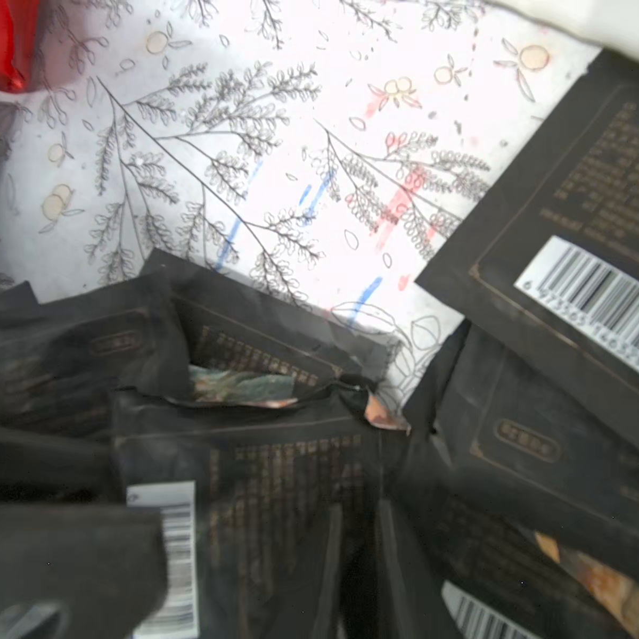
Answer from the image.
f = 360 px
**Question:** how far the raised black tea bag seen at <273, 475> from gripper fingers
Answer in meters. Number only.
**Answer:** 0.026

